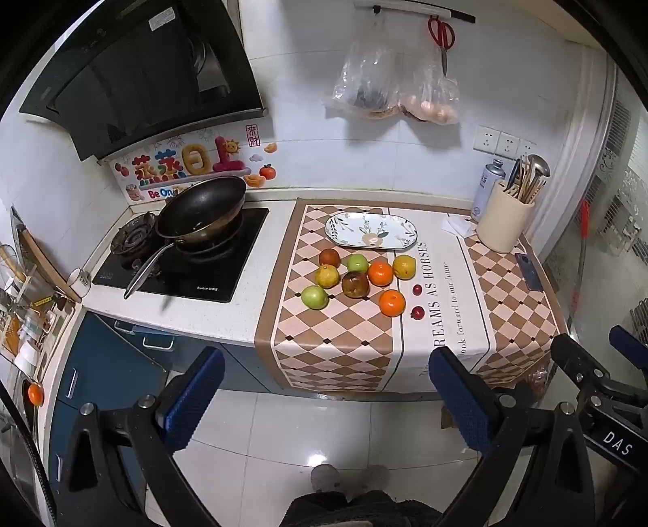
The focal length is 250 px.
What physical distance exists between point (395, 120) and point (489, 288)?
0.576 m

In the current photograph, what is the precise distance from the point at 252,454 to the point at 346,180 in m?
1.311

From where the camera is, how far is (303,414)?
1112 millimetres

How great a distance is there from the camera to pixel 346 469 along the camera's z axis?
915 millimetres

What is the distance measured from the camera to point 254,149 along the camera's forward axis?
762 millimetres

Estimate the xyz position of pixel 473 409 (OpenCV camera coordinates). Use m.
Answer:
(0.052, 0.047, 0.067)

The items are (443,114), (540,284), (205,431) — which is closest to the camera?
(443,114)

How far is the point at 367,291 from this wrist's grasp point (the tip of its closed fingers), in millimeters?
472

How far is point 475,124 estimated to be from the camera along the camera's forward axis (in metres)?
0.584

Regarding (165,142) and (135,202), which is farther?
(135,202)

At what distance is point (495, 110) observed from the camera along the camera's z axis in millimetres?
523

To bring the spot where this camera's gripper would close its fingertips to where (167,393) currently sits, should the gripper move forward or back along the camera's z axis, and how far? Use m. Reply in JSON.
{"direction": "back", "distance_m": 0.059}

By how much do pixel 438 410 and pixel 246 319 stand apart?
110.4 cm

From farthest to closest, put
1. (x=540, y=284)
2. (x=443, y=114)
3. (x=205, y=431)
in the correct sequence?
(x=205, y=431) > (x=540, y=284) > (x=443, y=114)

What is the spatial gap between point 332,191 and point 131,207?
3.408 feet

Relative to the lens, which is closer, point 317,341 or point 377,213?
point 317,341

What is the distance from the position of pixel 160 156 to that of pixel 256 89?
553 millimetres

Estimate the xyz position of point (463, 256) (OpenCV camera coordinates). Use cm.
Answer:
(42.8, -5.9, 68.5)

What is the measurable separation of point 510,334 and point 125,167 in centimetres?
157.2

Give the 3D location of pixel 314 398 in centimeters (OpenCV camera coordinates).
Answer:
(-6.1, 63.2, 116.5)

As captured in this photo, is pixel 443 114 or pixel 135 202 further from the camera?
pixel 135 202

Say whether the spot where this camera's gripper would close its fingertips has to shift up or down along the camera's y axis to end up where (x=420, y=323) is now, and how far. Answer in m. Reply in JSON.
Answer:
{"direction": "down", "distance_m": 0.078}

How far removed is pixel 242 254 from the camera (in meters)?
0.722

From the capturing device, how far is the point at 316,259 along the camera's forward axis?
0.697m

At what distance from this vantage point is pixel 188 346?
65.8 cm

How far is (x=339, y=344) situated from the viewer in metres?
0.530

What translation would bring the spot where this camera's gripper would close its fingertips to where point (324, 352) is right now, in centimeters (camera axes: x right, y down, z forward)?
(-0.3, 13.6, 40.3)
